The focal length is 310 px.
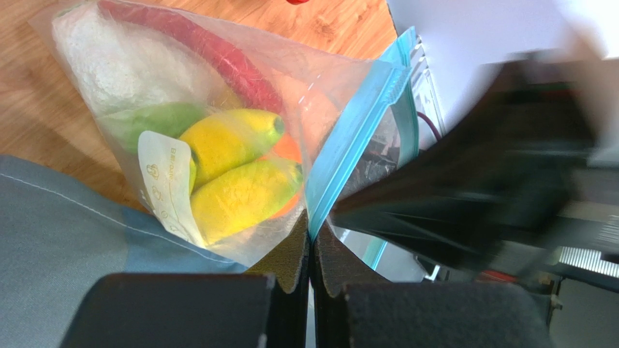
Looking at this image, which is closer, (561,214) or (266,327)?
(266,327)

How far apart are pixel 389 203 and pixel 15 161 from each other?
22.1 cm

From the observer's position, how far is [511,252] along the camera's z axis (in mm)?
139

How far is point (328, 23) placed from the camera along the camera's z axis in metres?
0.438

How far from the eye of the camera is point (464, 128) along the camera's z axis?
13.9 cm

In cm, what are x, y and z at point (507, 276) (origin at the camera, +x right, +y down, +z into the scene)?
(9.3, 4.8, 14.9)

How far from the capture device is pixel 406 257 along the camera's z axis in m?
0.731

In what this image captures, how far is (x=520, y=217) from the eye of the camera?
128mm

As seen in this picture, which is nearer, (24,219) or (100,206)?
(24,219)

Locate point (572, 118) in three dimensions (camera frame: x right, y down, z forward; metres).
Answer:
(0.092, -0.021, 0.110)

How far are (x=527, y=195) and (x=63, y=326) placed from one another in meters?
0.227

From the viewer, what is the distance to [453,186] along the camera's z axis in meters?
0.133

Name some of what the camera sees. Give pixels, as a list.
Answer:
- fake food (240,181)

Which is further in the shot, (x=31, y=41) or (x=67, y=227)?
(x=31, y=41)

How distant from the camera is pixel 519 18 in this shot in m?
0.511

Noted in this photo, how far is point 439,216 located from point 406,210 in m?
0.015

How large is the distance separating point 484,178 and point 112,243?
0.715ft

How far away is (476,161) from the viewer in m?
0.127
